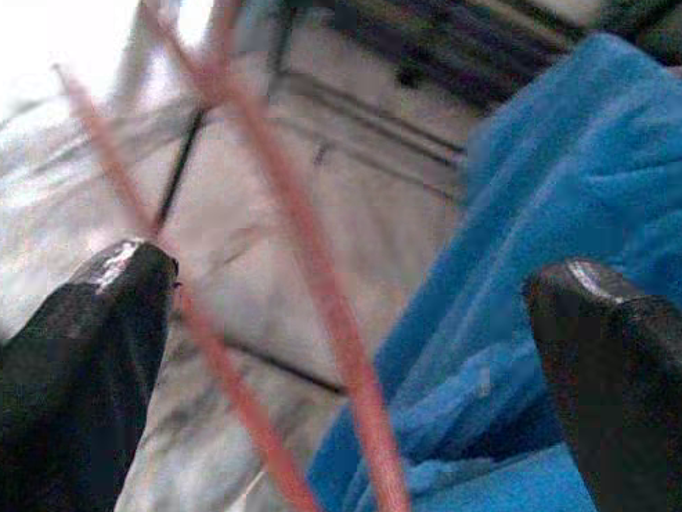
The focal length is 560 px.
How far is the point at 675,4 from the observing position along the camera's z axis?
0.89 m

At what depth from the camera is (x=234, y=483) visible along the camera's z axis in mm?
794

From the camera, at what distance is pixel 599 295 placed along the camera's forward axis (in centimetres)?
8.3

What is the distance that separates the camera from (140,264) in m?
0.09

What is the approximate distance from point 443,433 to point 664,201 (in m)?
0.18

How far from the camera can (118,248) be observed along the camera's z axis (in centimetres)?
9.7

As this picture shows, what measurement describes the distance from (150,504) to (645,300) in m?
0.79

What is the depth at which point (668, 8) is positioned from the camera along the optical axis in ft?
2.95

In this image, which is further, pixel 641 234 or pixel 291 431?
pixel 291 431

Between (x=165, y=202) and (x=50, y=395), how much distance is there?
2.477 ft

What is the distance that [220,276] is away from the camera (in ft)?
3.24

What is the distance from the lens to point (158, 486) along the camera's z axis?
2.464ft

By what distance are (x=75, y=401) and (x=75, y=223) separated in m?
0.98

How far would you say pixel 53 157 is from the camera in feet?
3.32

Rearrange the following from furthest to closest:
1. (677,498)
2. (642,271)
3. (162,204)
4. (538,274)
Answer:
(162,204), (642,271), (538,274), (677,498)

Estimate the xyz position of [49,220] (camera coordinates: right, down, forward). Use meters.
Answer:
(-0.499, -0.060, 0.929)

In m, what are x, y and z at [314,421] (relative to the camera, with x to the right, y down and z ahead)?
(-0.043, 0.267, 0.896)

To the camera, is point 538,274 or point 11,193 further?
point 11,193

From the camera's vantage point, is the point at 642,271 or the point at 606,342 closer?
the point at 606,342

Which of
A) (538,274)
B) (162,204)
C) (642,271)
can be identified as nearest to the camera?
(538,274)

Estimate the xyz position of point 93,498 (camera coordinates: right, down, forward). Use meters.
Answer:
(-0.032, 0.031, 0.069)

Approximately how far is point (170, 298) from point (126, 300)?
0.072 ft

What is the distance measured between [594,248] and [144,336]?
251 millimetres
